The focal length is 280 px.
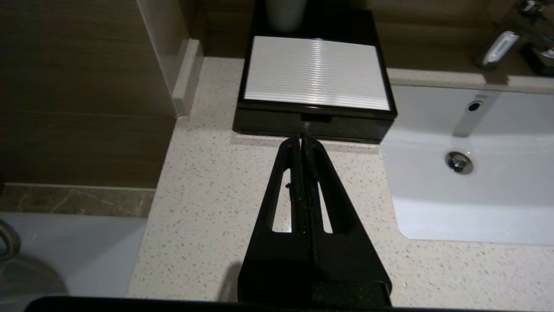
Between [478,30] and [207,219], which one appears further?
[478,30]

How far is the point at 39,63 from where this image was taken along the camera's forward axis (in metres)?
0.35

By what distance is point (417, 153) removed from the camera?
0.59 metres

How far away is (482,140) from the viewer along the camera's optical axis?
2.020 feet

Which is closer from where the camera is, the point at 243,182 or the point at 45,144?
the point at 243,182

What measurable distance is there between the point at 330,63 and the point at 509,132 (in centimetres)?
47.7

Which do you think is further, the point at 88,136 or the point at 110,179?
the point at 110,179

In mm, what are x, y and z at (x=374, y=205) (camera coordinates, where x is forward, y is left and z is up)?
(369, -130, -63)

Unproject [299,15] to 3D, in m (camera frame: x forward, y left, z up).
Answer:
(0.447, -0.036, 0.229)

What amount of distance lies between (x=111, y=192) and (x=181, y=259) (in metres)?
0.41

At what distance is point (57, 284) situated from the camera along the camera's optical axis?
0.51 m

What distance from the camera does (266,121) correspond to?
1.296ft

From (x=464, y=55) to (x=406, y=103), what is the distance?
0.15 metres

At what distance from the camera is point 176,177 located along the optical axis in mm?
378

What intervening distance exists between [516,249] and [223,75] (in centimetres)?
49.5

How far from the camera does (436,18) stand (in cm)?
52.9

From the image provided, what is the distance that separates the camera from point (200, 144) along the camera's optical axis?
16.16 inches
